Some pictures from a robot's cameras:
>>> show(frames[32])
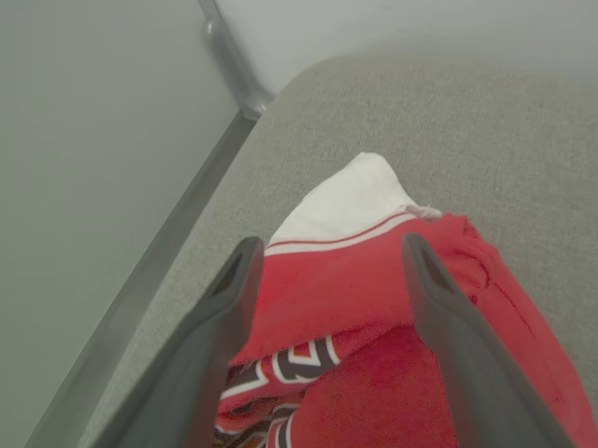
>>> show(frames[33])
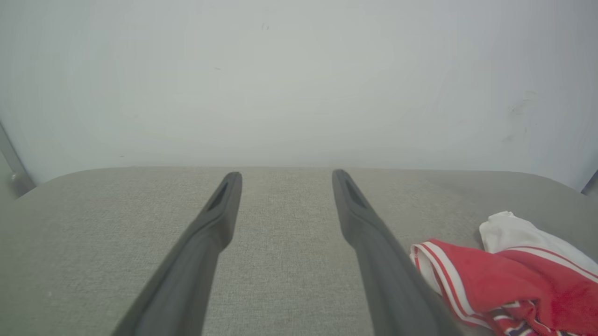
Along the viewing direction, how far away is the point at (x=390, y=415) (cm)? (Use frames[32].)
Approximately 11.3 cm
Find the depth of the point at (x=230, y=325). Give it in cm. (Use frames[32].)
Approximately 8.0 cm
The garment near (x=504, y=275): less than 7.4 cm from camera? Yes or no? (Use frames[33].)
No
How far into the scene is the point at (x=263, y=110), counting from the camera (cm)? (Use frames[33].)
Approximately 57.9 cm
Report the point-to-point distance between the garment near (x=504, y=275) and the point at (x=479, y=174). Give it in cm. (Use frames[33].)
Approximately 39.7 cm
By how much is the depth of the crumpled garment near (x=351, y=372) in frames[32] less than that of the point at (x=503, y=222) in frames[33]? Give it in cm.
15.7 cm
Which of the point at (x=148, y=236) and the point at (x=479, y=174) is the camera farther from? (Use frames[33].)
The point at (x=479, y=174)
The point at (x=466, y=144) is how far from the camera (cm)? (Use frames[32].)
Approximately 23.6 cm
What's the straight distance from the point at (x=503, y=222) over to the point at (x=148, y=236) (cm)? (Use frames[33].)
Approximately 44.3 cm
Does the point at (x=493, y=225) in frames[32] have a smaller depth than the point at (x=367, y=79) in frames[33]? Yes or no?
Yes
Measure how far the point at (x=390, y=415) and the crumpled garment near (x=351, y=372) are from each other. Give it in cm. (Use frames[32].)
Approximately 1.9 cm
